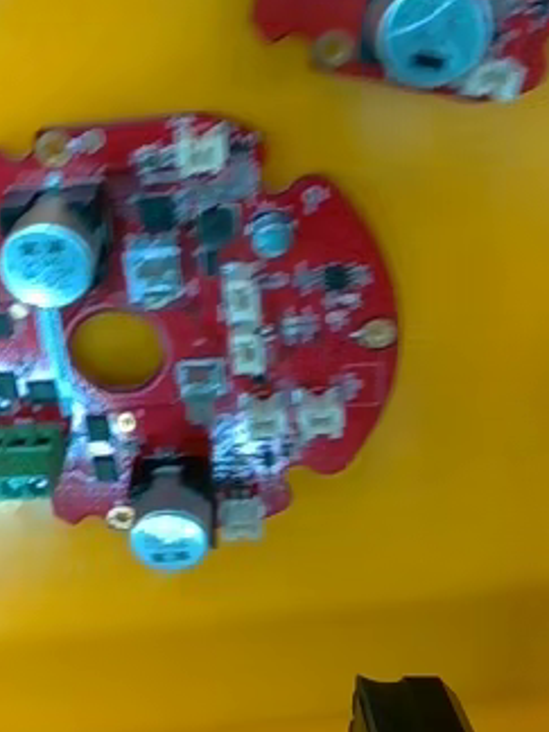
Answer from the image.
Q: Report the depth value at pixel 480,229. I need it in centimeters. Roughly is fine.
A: 18 centimeters
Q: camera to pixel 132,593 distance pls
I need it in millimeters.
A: 215 millimeters
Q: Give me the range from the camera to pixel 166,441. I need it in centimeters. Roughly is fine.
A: 19 centimeters
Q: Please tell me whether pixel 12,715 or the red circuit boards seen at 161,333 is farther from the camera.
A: Pixel 12,715
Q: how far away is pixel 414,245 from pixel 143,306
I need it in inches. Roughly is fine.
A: 2 inches
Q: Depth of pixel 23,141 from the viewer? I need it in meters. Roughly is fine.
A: 0.15 meters
